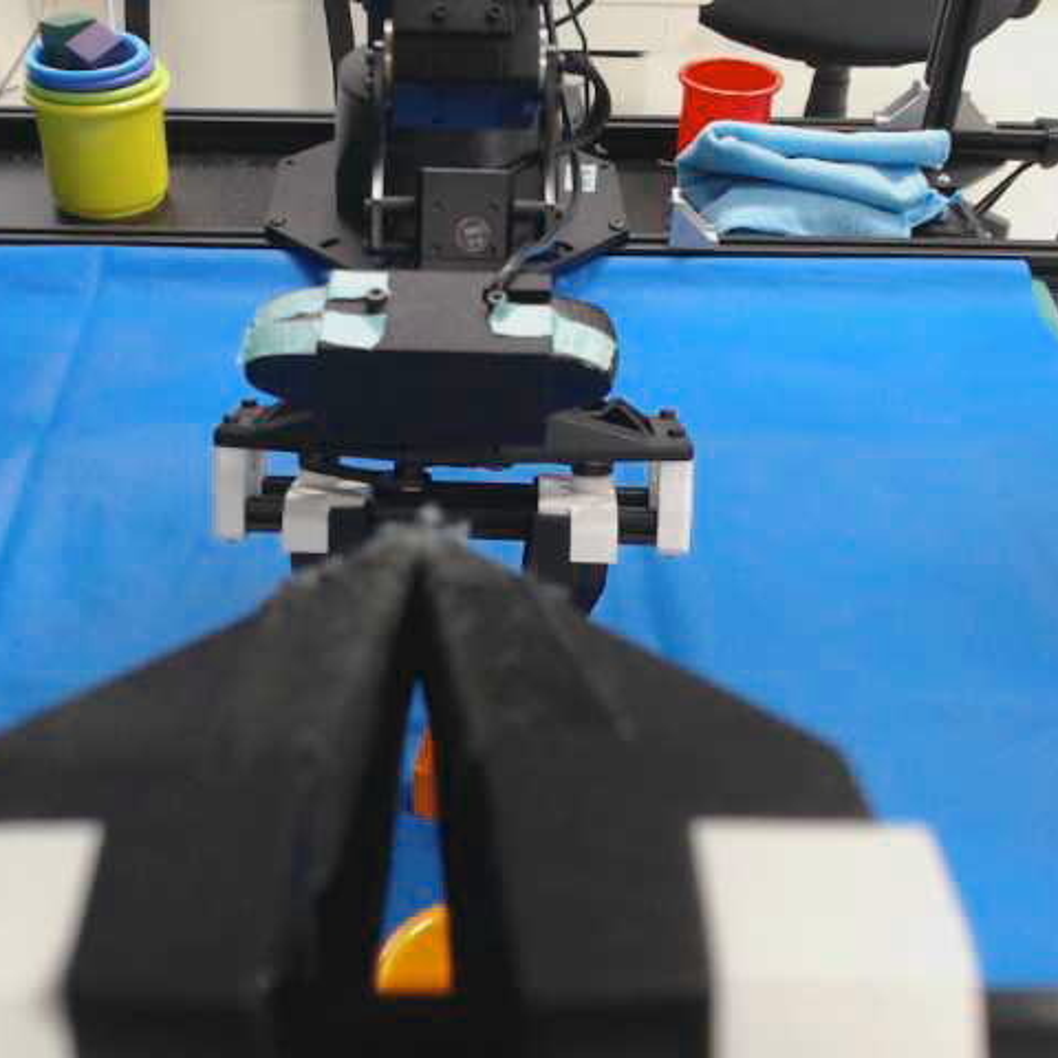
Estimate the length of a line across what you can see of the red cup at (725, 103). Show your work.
Actual size: about 6.2 cm
Opposite edges: (681, 102), (771, 105)
Size in the image = sqrt((771 - 681)^2 + (105 - 102)^2) = 90 px
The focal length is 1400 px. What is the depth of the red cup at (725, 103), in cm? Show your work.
Distance = focal length * actual size / size in the image = 1400 * 6.2 / 90 = 96.4 cm
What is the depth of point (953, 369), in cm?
76.1
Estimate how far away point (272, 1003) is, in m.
0.058
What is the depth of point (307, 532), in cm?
44.1
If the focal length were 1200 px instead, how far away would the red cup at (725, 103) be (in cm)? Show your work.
Distance = focal length * actual size / size in the image = 1200 * 6.2 / 90 = 82.7 cm
